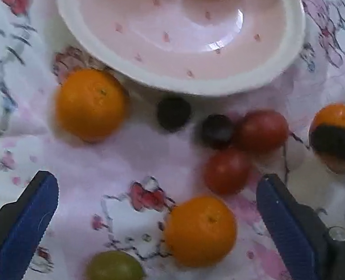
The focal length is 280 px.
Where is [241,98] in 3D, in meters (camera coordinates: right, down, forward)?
(0.051, -0.029, 0.199)

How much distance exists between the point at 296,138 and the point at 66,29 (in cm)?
19.0

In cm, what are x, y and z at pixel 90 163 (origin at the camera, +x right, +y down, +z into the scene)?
(-5.0, 1.5, 16.8)

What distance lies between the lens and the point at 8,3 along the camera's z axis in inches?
6.34

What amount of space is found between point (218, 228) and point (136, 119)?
87 millimetres

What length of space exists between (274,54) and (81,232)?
17.8 centimetres

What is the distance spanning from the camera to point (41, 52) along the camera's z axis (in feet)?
0.555

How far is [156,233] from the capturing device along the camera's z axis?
168mm

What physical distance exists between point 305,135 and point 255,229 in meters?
0.083

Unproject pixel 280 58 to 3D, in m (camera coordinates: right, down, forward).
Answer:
(0.079, -0.057, 0.184)

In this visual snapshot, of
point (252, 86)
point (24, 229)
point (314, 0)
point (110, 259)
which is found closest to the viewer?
point (24, 229)

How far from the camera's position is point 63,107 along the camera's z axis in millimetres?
150

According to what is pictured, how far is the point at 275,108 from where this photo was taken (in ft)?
0.662

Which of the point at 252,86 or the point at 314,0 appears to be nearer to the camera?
the point at 252,86

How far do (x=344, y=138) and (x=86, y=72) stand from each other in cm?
15.4

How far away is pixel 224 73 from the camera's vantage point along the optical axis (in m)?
0.185

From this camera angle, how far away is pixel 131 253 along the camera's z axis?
160mm

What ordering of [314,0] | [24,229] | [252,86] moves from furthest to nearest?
[314,0], [252,86], [24,229]

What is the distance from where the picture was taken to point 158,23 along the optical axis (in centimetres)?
20.0

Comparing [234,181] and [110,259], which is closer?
[110,259]

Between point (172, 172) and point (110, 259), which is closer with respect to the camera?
point (110, 259)

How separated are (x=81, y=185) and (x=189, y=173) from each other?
6.9 centimetres

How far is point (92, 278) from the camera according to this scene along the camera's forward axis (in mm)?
137
